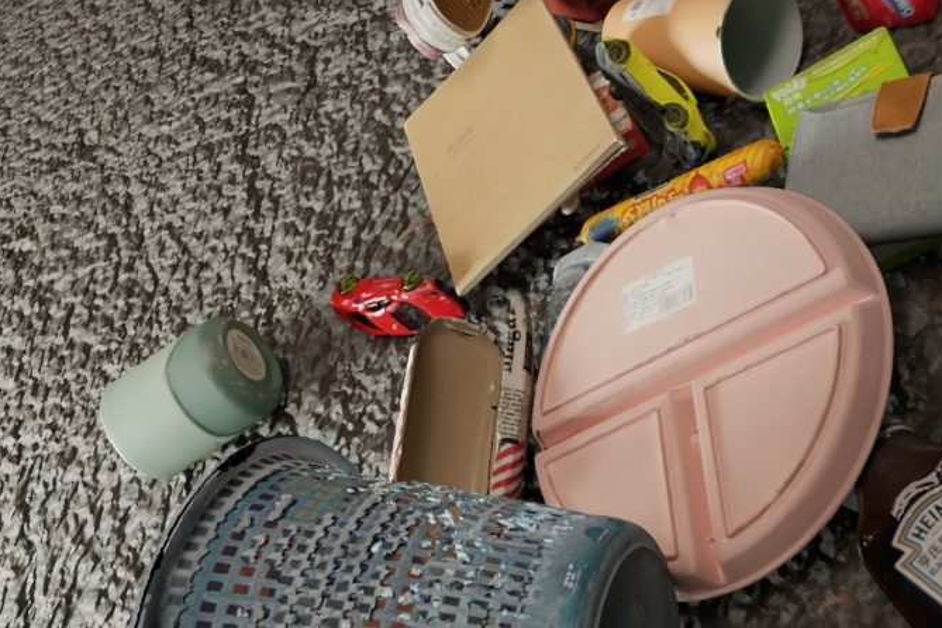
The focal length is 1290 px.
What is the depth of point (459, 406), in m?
0.729
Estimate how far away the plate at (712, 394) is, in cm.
68.0
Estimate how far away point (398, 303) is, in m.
0.869
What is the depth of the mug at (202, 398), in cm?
94.1
